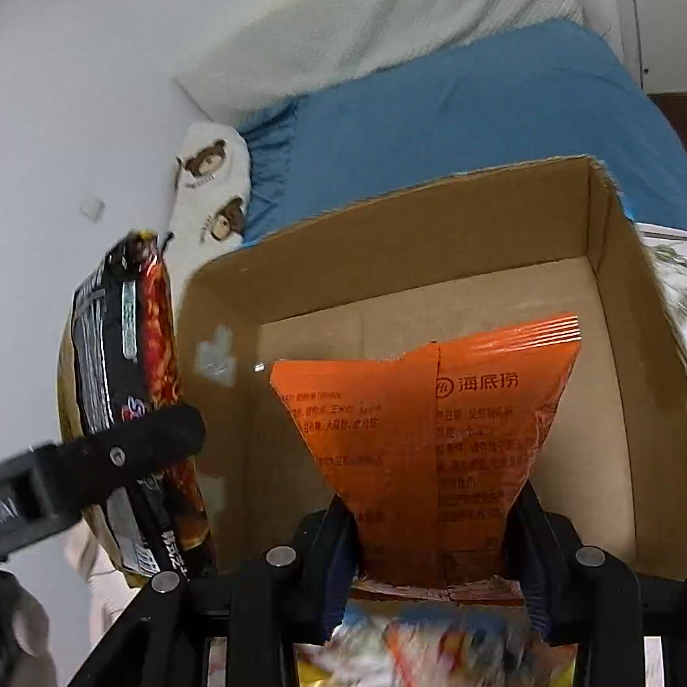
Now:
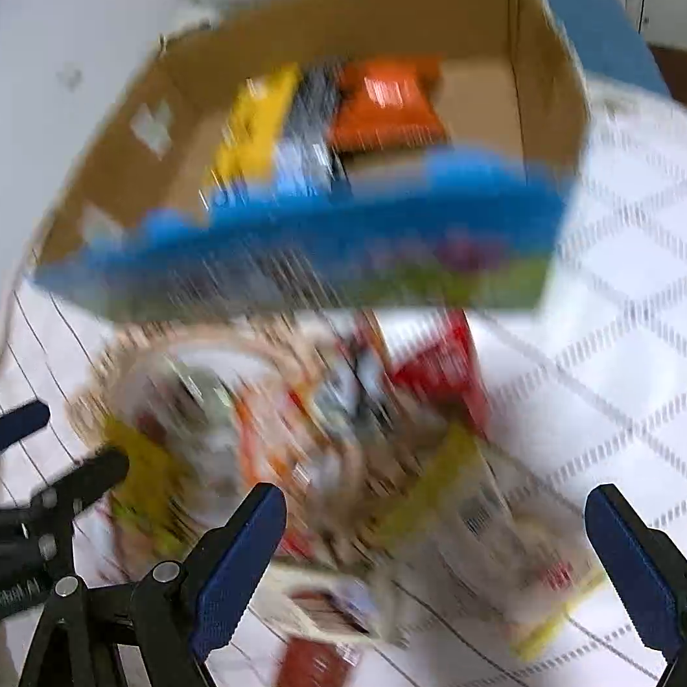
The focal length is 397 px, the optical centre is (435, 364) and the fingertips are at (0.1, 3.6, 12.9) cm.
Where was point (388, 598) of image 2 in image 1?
out of view
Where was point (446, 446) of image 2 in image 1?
[570, 664]
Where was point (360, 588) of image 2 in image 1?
out of view
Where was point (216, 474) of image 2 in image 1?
[365, 683]
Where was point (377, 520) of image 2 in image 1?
out of view
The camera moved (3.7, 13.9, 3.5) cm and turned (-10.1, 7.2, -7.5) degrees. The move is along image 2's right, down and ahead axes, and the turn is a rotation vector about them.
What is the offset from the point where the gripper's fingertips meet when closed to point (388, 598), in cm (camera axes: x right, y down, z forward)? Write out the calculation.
Same point in image 1: out of view, so can't triangulate
Estimated depth ≈ 22.1 cm
Right of the camera ≈ -3.0 cm
Down from the camera ≈ 15.0 cm
From the fingertips = (right, down, depth) - fingertips = (-3.0, 15.0, 22.1) - (0.1, 3.6, 12.9) = (-3.1, 11.4, 9.2) cm
Would closing now pinch that exact spot? no
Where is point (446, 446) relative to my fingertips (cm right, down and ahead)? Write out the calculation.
Same point in image 1: (570, 664)
Lens distortion: too large to triangulate
Estimated depth ≈ 22.7 cm
Right of the camera = (x - centre x) · depth / focal length = (446 - 435) · 22.7 / 397 = 0.6 cm
Down from the camera = (y - centre y) · depth / focal length = (446 - 364) · 22.7 / 397 = 4.7 cm
From the fingertips = (right, down, depth) - fingertips = (0.6, 4.7, 22.7) - (0.1, 3.6, 12.9) = (0.5, 1.1, 9.8) cm
Would closing now pinch that exact spot? no
